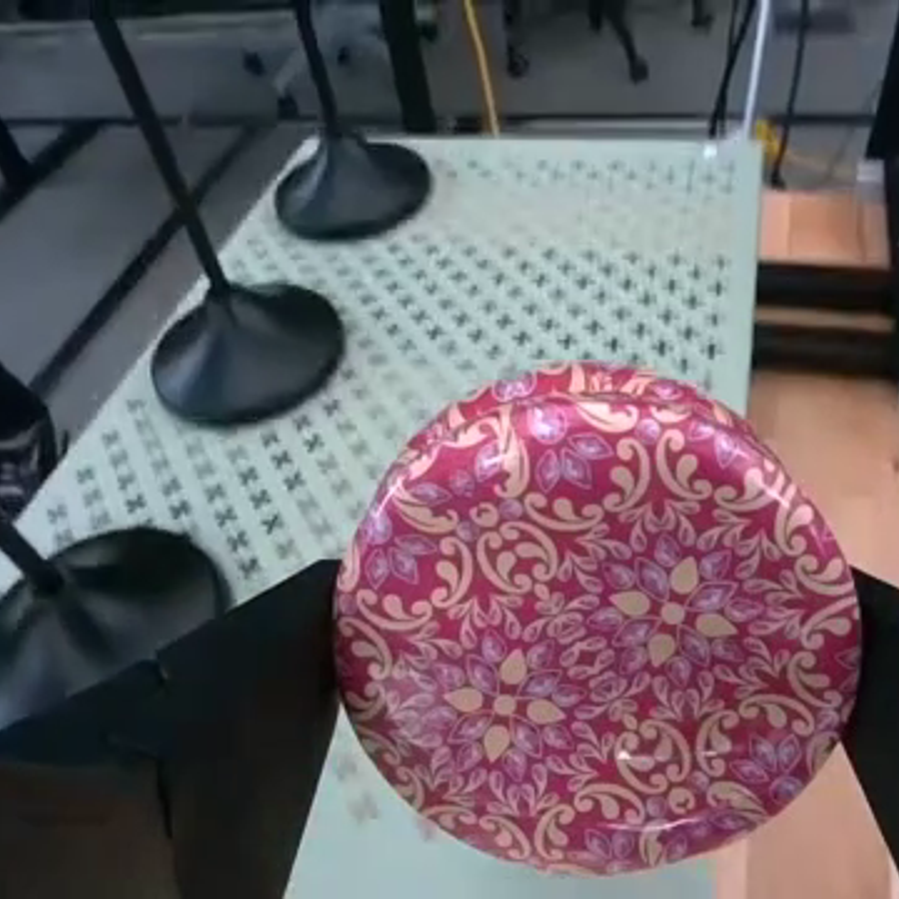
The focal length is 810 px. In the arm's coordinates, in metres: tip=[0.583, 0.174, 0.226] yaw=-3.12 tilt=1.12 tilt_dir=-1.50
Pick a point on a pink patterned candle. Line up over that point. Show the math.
Pink patterned candle: at (600, 613)
Where the gripper would land: (579, 598)
Offset right in the picture ≈ 0.002 m
Offset up in the picture ≈ -0.013 m
Picture right, in the arm's axes = (cos(yaw), sin(yaw)) = (cos(-3.12), sin(-3.12)) = (-1.000, -0.022)
Picture up, in the arm's axes = (-sin(yaw), cos(yaw)) = (0.022, -1.000)
Move = offset right × picture right + offset up × picture up = 0.002 × (-1.000, -0.022) + (-0.013) × (0.022, -1.000) = (-0.002, 0.013) m
Target = tip + move = (0.583, 0.174) + (-0.002, 0.013) = (0.581, 0.187) m
Distance to move = √((-0.002)² + 0.013²) = 0.013 m
Lined up before the move (within 0.02 m)? 0.013 < 0.02, so yes
